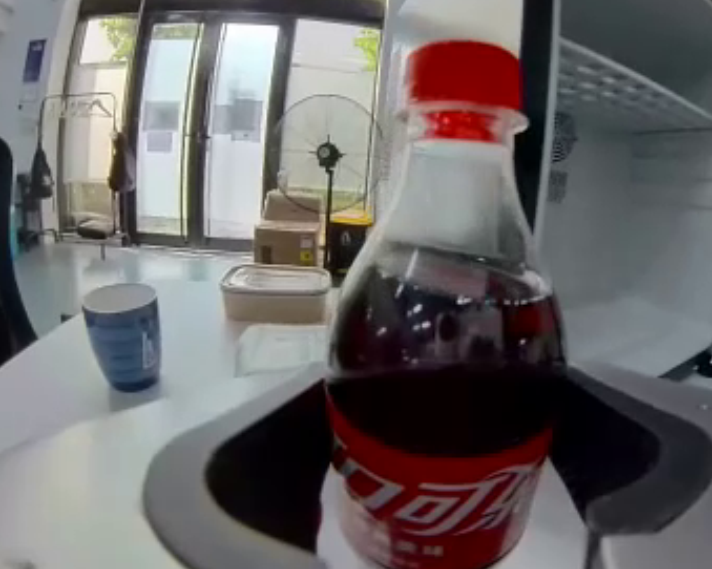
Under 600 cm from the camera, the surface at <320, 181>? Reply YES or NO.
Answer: YES.
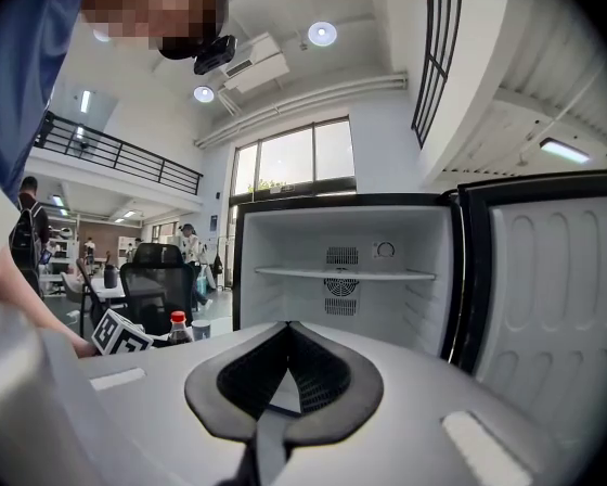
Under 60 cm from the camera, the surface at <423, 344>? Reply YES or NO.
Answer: YES.
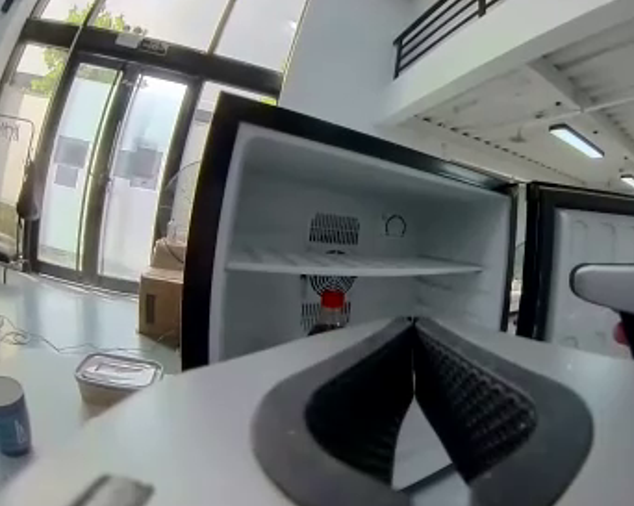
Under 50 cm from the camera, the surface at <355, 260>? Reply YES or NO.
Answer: YES.
